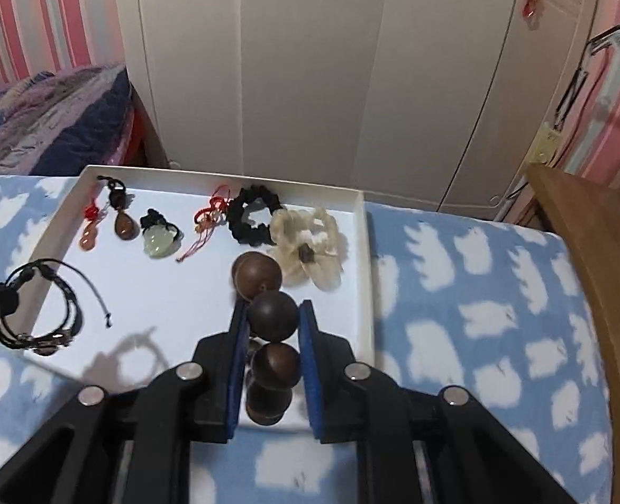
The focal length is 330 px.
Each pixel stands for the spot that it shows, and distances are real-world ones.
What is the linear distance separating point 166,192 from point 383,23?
2.631 ft

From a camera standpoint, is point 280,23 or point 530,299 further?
point 280,23

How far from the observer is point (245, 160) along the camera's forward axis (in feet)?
3.77

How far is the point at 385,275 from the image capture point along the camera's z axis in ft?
1.07

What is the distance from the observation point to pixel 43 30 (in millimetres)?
1024

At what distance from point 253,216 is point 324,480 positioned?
270 mm

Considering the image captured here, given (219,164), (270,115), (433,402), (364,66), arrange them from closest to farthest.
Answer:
(433,402) → (364,66) → (270,115) → (219,164)

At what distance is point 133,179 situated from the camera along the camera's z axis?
0.34 metres

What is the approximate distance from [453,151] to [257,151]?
2.357 ft

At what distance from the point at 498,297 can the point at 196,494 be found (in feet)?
1.14

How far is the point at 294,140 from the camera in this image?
42.49 inches

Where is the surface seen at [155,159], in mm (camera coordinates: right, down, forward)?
(-598, -357, 1131)

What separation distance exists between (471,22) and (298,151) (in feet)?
2.45

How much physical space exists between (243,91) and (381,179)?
0.60 metres

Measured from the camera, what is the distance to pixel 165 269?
29.6 cm

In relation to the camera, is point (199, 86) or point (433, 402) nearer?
point (433, 402)

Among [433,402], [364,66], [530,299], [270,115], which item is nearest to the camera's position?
[433,402]

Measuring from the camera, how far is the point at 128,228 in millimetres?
304

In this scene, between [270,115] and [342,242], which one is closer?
[342,242]

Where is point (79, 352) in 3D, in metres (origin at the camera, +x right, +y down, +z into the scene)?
(-0.205, 0.097, 0.231)

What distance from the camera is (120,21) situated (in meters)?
0.69

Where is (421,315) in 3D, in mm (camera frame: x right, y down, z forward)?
(109, 63, 301)

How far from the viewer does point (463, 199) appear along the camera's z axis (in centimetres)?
125.5
